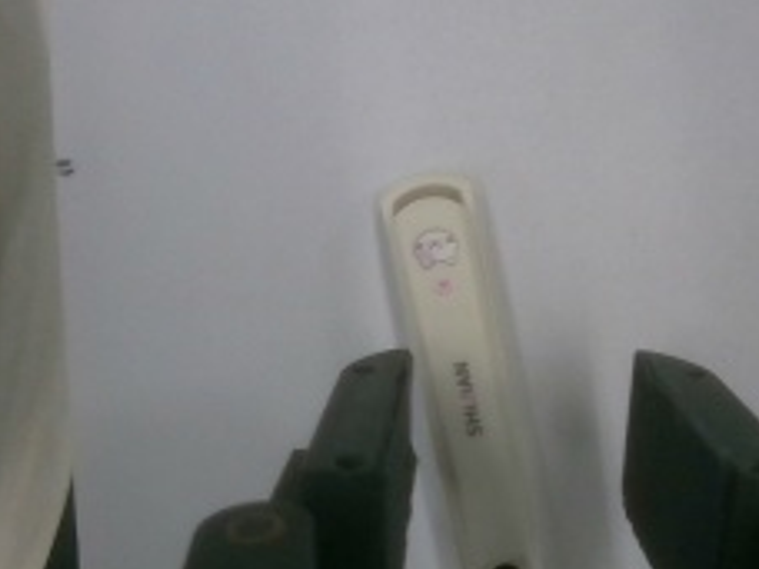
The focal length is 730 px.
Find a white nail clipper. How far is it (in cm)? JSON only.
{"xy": [434, 231], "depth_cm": 12.1}
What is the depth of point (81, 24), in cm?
12.6
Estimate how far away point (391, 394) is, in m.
0.086
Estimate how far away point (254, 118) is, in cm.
12.5
